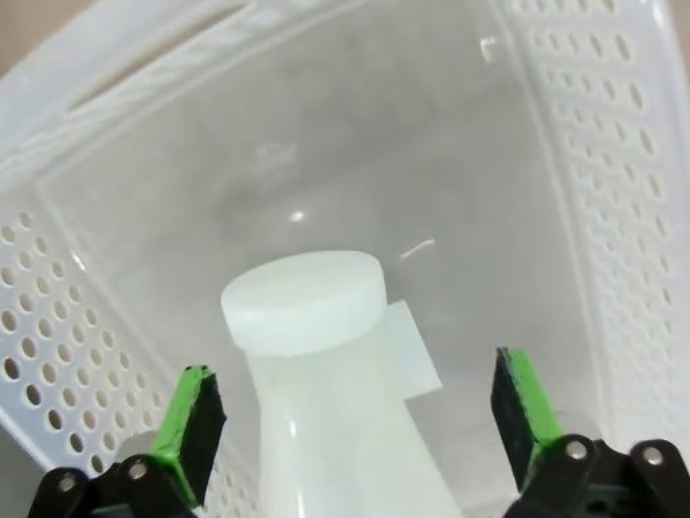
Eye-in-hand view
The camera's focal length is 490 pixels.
### Is the spot at (426, 236) out past 400 mm from the camera?
No

### Do you think the spot at (462, 35) or the spot at (467, 176) is closer to the camera?
spot at (462, 35)

### What's the depth to the spot at (36, 82)? (in mm) A rough figure will do.
85

### Which sits further from the lens, the spot at (583, 405) or the spot at (26, 423)?
spot at (583, 405)

### What's the distance to the spot at (32, 70) from the camera position? (in mm) A rough figure will do.
83

### Estimate the real-world distance between the spot at (467, 176) and the spot at (426, 236). (in mm) A rough figure will do.
28

